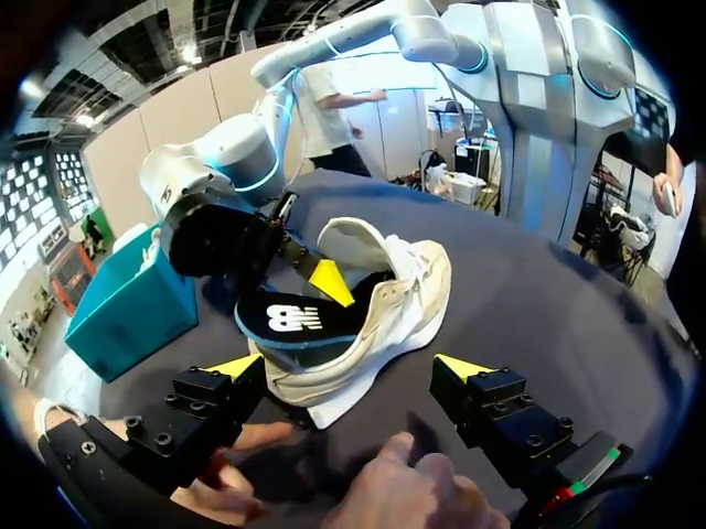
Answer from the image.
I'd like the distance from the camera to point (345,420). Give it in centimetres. 20.4
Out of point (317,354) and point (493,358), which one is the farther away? point (493,358)
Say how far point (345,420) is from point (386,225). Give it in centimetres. 39.7
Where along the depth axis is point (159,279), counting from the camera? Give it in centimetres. 27.2
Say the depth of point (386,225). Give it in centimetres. 49.9
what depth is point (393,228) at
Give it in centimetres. 48.1
